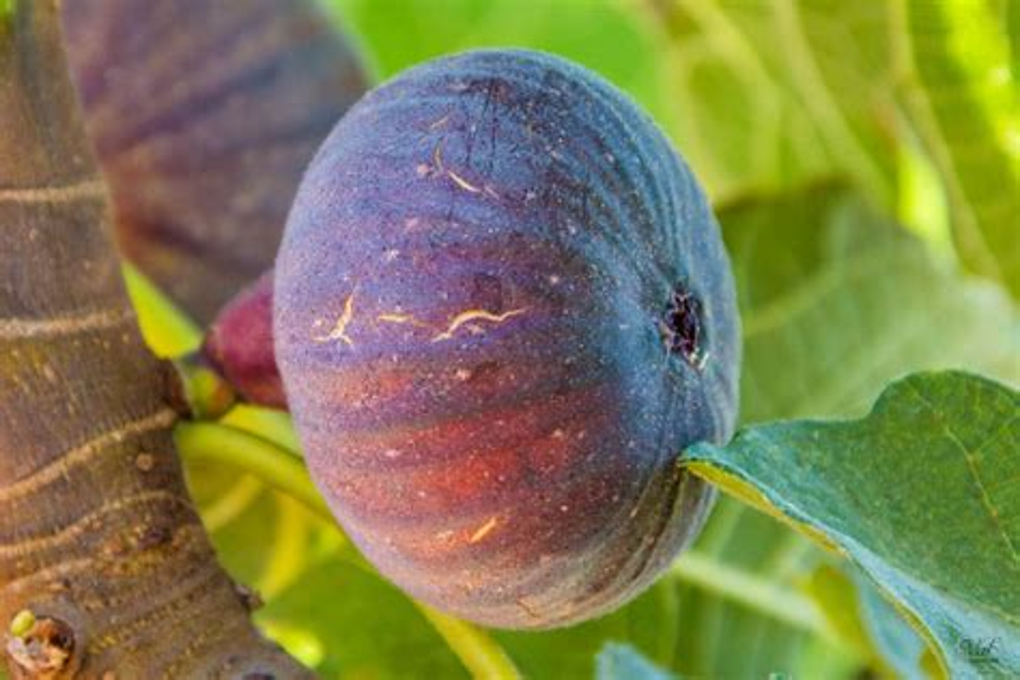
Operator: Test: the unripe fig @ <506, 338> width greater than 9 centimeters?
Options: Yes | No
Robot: No
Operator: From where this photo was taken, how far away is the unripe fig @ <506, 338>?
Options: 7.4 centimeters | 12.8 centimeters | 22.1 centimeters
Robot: 22.1 centimeters
